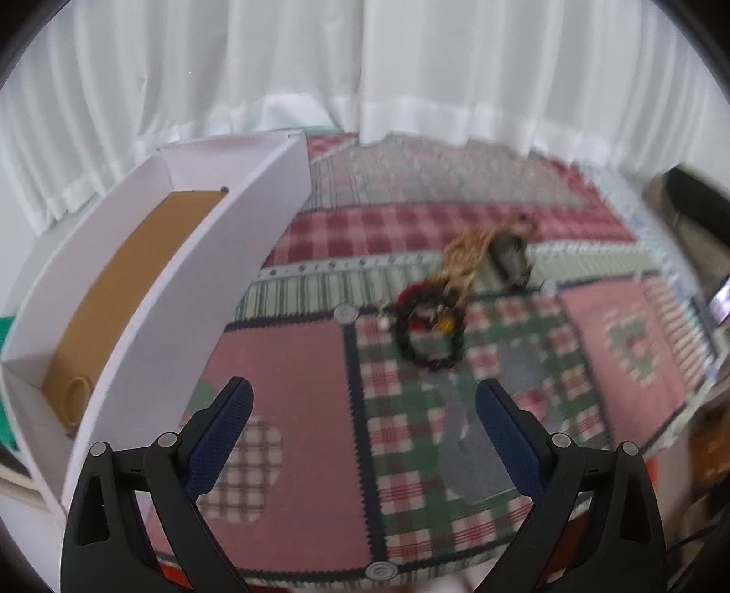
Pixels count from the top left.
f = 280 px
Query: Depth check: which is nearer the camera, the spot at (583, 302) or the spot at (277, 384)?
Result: the spot at (277, 384)
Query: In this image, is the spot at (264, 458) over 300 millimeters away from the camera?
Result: no
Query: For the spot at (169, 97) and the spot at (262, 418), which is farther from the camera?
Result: the spot at (169, 97)
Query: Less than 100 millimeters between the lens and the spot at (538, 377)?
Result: no
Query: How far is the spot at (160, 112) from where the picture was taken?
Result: roughly 396 millimeters
